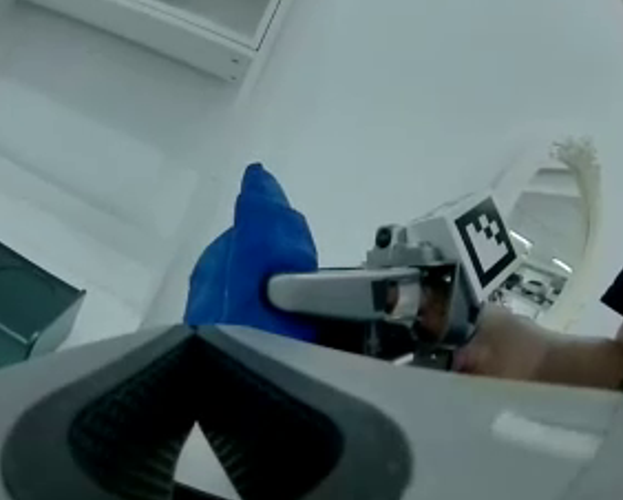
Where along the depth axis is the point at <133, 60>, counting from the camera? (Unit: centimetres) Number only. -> 63.0
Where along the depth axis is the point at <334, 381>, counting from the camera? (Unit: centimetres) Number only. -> 8.5
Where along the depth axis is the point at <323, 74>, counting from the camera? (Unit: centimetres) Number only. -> 75.5
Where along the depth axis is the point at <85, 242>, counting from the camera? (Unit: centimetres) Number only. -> 64.7
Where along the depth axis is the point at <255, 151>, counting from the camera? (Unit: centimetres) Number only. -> 76.1
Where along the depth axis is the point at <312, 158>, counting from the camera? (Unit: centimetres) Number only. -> 80.1
